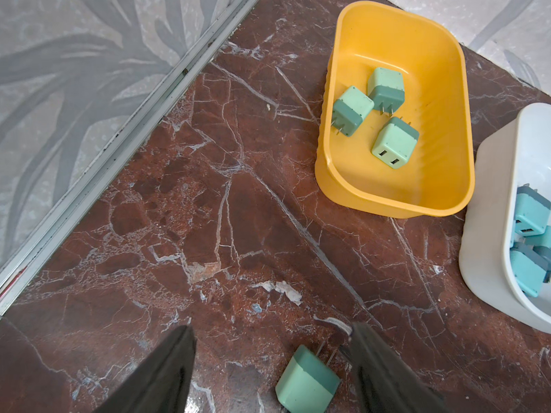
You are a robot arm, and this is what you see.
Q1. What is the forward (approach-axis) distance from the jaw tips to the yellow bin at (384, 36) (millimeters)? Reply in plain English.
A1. Along where the gripper points, the separation between its tips and the yellow bin at (384, 36) is 313 millimeters.

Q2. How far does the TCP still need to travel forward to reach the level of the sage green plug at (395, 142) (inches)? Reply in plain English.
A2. The remaining forward travel before the fingers are even with the sage green plug at (395, 142) is 8.6 inches.

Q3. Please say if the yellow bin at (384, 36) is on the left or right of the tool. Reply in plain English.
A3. Aligning the TCP with the yellow bin at (384, 36) requires a shift to the right.

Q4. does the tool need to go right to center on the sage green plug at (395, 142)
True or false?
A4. True

